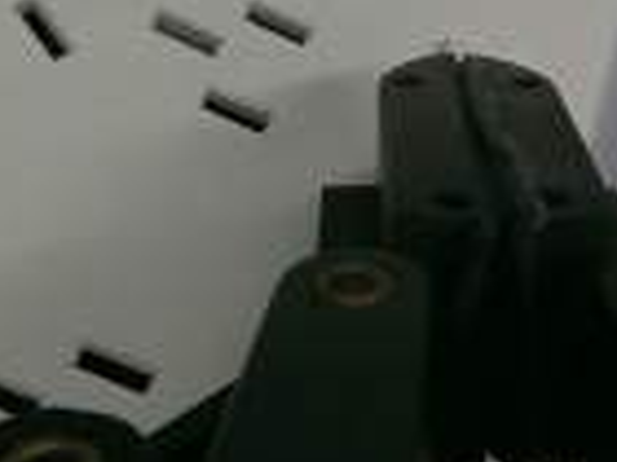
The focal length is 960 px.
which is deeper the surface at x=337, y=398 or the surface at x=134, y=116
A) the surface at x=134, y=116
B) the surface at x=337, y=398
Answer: A
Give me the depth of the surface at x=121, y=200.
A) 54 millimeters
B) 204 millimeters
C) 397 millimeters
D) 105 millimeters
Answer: D
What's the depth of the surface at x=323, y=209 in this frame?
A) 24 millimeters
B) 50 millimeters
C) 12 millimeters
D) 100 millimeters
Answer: D
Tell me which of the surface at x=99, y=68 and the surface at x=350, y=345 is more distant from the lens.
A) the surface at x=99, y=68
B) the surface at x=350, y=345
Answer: A
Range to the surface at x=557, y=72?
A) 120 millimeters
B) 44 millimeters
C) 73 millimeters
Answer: A
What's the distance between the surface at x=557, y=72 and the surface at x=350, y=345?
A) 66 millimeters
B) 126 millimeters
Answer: A
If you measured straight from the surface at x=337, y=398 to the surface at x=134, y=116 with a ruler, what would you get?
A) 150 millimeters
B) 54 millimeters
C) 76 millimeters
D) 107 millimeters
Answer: B
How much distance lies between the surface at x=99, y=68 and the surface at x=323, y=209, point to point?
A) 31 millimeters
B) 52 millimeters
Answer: A
